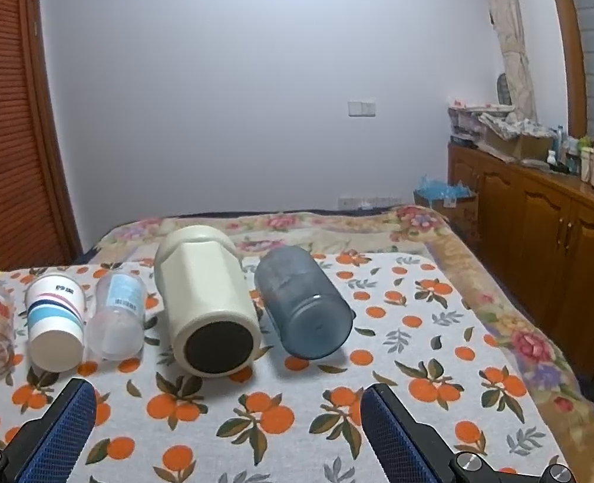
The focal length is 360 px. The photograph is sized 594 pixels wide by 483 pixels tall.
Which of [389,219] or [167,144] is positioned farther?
[167,144]

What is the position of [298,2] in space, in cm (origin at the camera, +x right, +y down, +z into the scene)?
(7.9, -143.1, 184.0)

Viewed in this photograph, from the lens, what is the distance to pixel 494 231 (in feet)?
5.594

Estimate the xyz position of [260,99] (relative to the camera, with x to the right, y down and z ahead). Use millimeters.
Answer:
(-187, -851, 2049)

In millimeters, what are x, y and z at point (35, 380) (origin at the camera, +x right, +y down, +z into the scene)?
(-234, 124, 248)

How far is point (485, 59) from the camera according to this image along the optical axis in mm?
1992

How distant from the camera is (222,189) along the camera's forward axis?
223.4 centimetres

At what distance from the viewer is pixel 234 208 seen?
7.493ft

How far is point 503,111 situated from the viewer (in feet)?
5.834

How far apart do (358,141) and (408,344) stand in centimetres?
202.1

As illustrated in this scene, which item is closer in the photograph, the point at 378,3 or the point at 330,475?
the point at 330,475

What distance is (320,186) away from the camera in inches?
89.40

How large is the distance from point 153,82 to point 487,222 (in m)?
2.061

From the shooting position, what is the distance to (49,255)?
1136 mm

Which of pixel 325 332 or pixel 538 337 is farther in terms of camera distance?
pixel 538 337

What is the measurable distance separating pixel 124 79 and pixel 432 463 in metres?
2.387

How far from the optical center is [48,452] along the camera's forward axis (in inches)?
2.40

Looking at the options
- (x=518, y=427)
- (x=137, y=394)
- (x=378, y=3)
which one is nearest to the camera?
(x=518, y=427)

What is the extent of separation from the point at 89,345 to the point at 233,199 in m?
2.034

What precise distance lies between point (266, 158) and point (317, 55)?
724 millimetres

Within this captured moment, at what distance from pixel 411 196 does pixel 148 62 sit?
6.089 ft

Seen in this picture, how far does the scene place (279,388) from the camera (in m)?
0.264

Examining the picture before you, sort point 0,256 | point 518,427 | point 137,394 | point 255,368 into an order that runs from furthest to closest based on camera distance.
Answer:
point 0,256 → point 255,368 → point 137,394 → point 518,427
